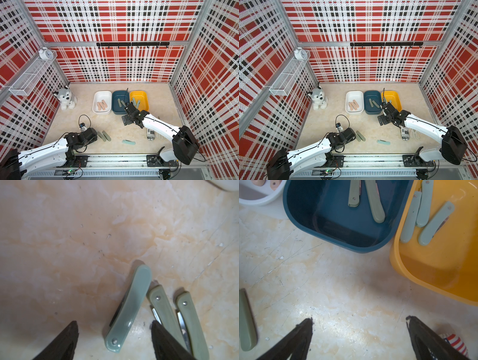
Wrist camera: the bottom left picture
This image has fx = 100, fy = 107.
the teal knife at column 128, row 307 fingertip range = 2.7 cm.
